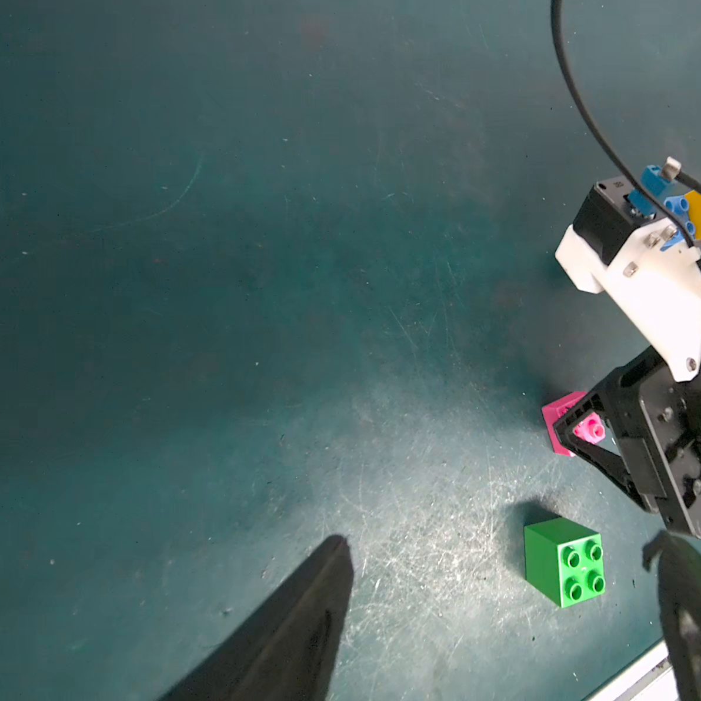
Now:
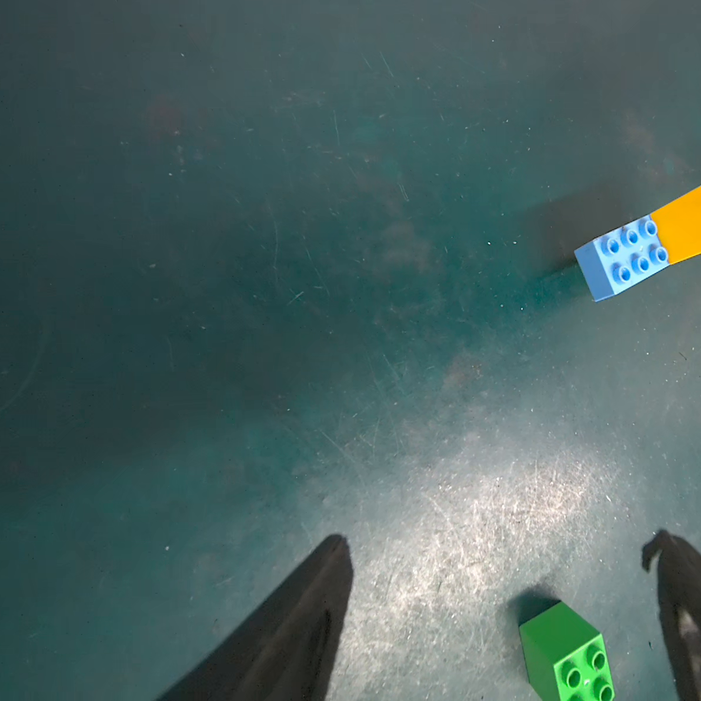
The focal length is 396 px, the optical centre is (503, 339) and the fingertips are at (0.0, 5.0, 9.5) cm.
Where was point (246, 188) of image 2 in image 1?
[363, 101]
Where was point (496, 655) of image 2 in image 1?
[501, 545]
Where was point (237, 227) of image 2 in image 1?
[352, 129]
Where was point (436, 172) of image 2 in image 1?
[510, 131]
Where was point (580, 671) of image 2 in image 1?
[580, 556]
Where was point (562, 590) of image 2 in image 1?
[564, 507]
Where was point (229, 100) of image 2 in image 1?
[362, 32]
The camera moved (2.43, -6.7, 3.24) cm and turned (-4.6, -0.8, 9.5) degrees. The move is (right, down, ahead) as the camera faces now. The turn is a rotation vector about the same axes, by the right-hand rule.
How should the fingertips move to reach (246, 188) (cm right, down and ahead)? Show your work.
In image 1: (363, 101)
Lens distortion: small, but non-square pixels can throw off triangulation
Estimated depth ≈ 19.7 cm
Right of the camera ≈ -12.8 cm
Down from the camera ≈ -7.1 cm
From the fingertips = (right, down, depth) - fingertips = (-12.8, -7.1, 19.7) - (0.0, 5.0, 9.5) = (-12.8, -12.1, 10.2) cm
Would the fingertips close on that exact spot? no
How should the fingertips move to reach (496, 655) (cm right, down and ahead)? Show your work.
In image 1: (501, 545)
Lens distortion: small
Corrected for the turn = (501, 545) rotated by (4.6, 0.8, -9.5) degrees = (537, 504)
Disparity in y = 504 - 655 = -151 px
Pixels from centre = 504 - 339 = 165 px
Depth = (focal length · move down - pixels from centre · move ahead) / disparity = (396 · (-6.7) - 165 · 3.24) / (-151) = (-2653.2 - 534.6) / (-151) = -3187.8 / (-151) = 21.1 cm
Right of the camera ≈ -0.4 cm
Down from the camera ≈ 15.8 cm
From the fingertips = (right, down, depth) - fingertips = (-0.4, 15.8, 21.1) - (0.0, 5.0, 9.5) = (-0.4, 10.8, 11.6) cm
Would the fingertips close on that exact spot? no
